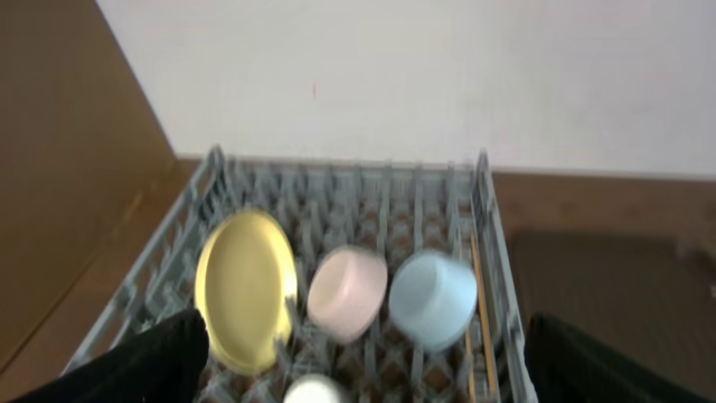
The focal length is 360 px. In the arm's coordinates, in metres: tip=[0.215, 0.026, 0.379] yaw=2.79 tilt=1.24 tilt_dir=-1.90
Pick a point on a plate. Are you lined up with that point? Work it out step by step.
Plate: pixel (244, 286)
Spot straight below the gripper: below the image
Error right in the image ≈ -0.156 m
Error up in the image ≈ 0.198 m
Image right, in the arm's axes = (cos(yaw), sin(yaw)) = (cos(2.79), sin(2.79)) = (-0.939, 0.344)
Image up, in the arm's axes = (-sin(yaw), cos(yaw)) = (-0.344, -0.939)
Move = error right · image right + error up · image up = -0.156 · (-0.939, 0.344) + 0.198 · (-0.344, -0.939) = (0.078, -0.240) m
New position = tip + move = (0.215, 0.026) + (0.078, -0.240) = (0.293, -0.214) m
Length of the move = √(0.078² + (-0.240)²) = 0.252 m
Lined up (within 0.02 m)? 0.252 ≥ 0.02, so no
